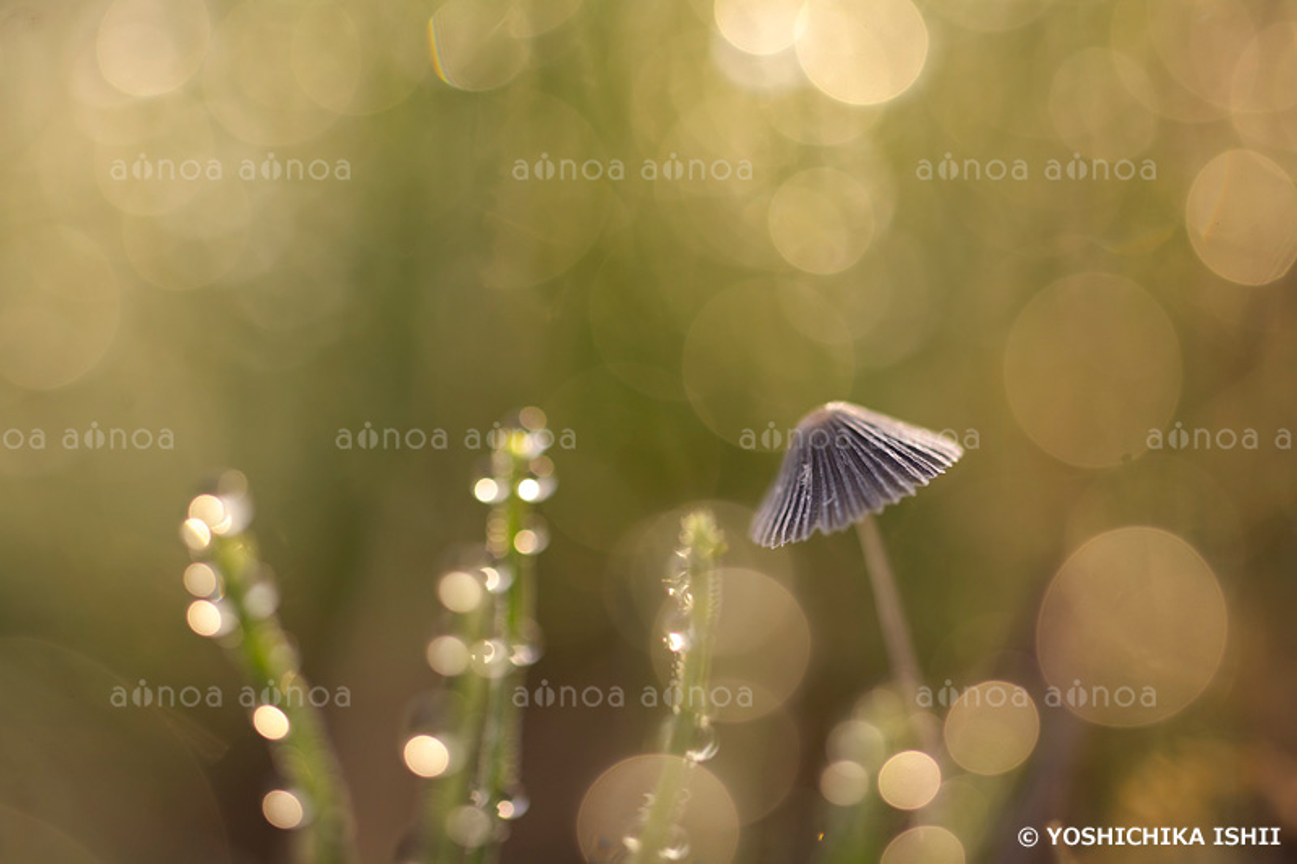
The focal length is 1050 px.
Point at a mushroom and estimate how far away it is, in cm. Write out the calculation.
Location: (847, 496)
Opposite edges: (834, 402), (908, 697)
Apparent size = sqrt((908 - 834)^2 + (697 - 402)^2) = 304 px
Physical size ≈ 1.8 cm
Depth = focal length * physical size / apparent size = 1050 * 1.8 / 304 = 6.2 cm
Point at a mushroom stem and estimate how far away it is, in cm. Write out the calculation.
Location: (892, 620)
Opposite edges: (864, 517), (929, 751)
Apparent size = sqrt((929 - 864)^2 + (751 - 517)^2) = 243 px
Physical size ≈ 1.4 cm
Depth = focal length * physical size / apparent size = 1050 * 1.4 / 243 = 6.0 cm
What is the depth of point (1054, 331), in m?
0.09
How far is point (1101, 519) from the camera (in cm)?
8.4
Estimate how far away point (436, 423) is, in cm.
9.1
